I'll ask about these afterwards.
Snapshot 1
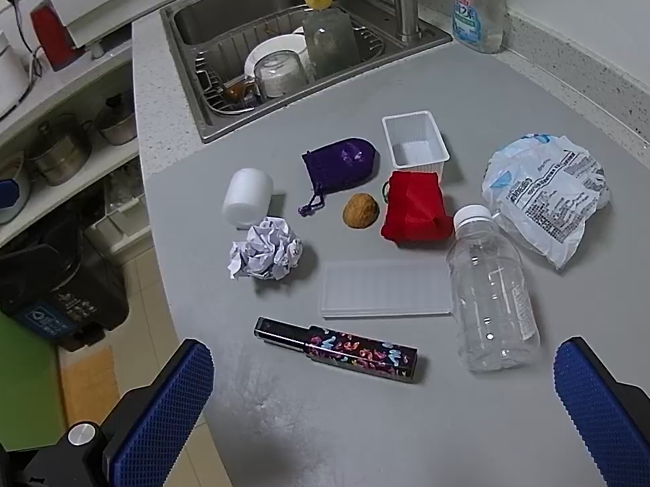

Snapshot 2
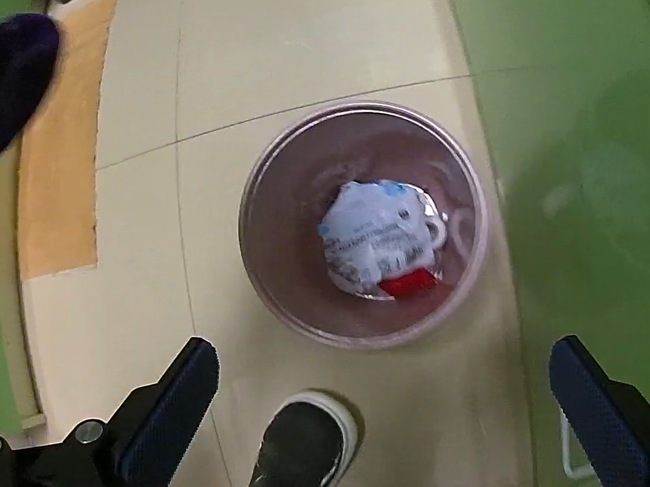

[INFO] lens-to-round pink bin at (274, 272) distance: 37.2 centimetres
